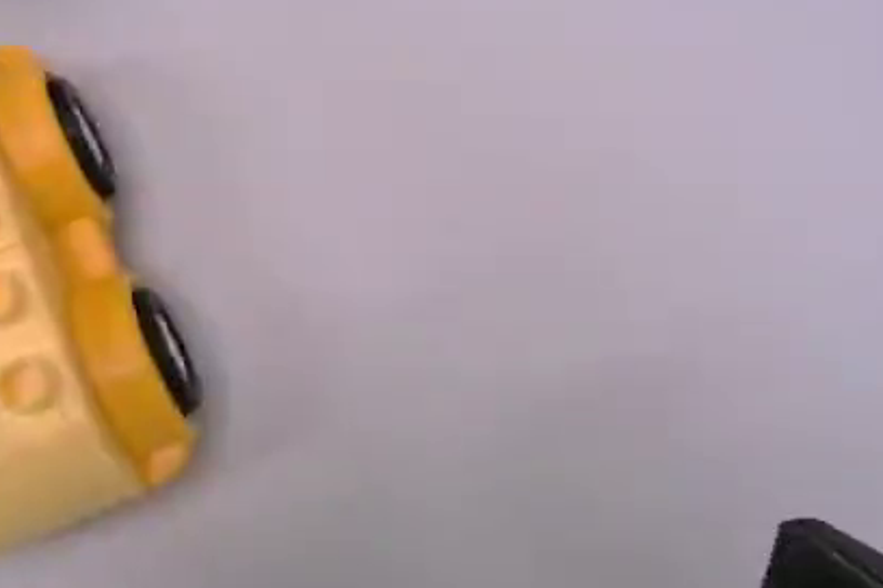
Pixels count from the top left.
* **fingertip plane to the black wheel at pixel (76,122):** 3.7 in
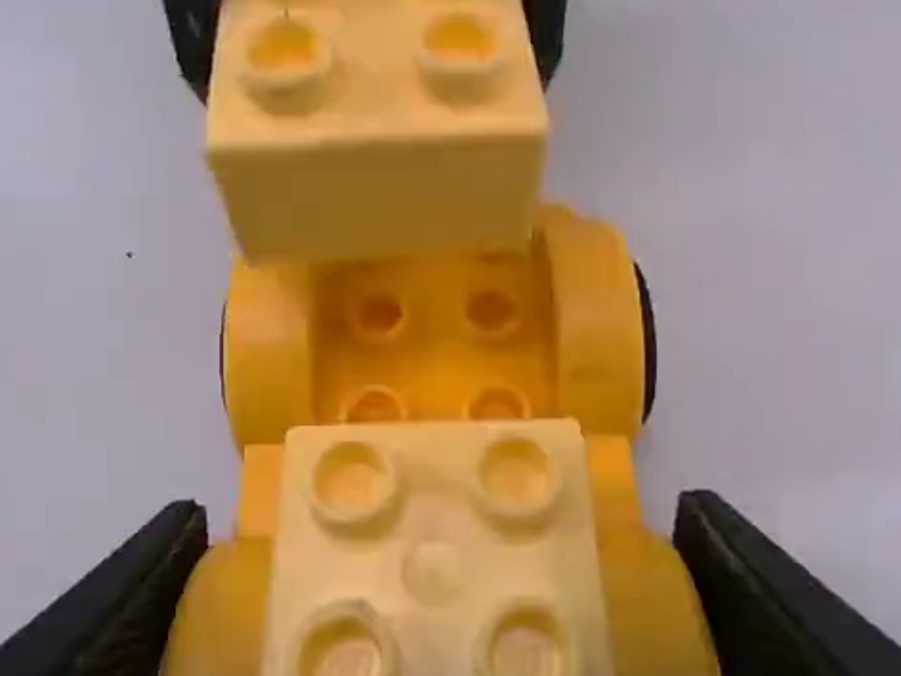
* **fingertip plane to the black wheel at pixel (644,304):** 1.0 in
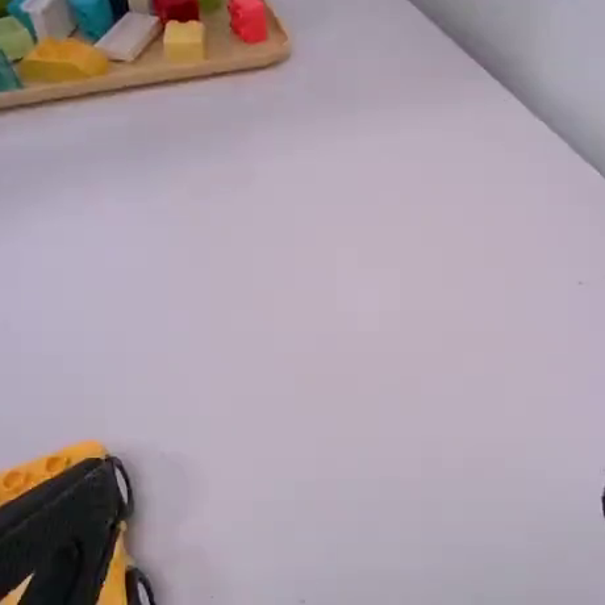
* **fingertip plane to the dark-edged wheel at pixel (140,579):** 2.2 in
